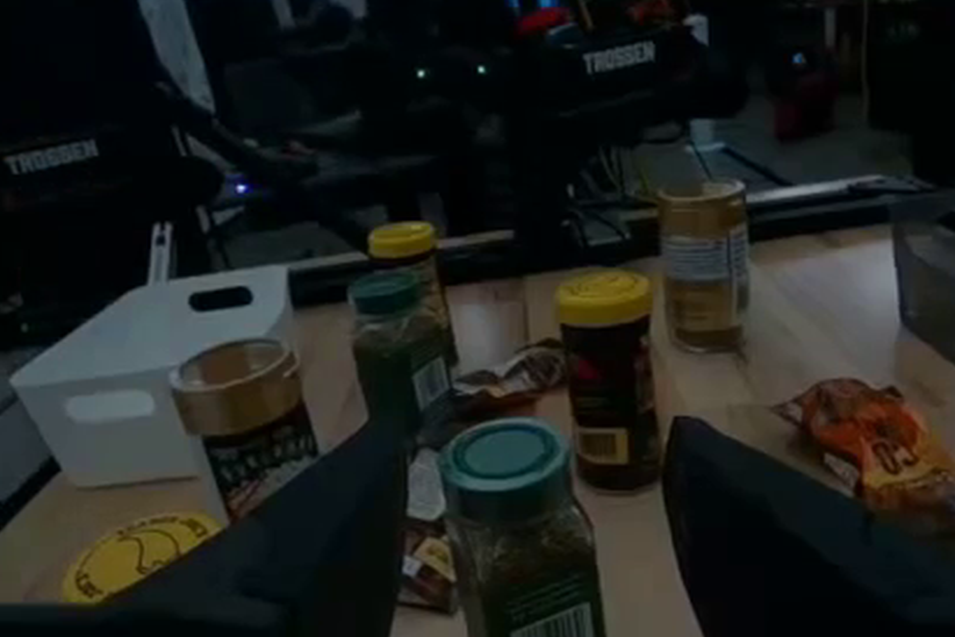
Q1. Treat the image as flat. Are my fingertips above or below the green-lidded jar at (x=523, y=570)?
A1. Above

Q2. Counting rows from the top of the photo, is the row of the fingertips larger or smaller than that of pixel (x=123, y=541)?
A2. Smaller

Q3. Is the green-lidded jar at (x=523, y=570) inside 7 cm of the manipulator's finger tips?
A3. No

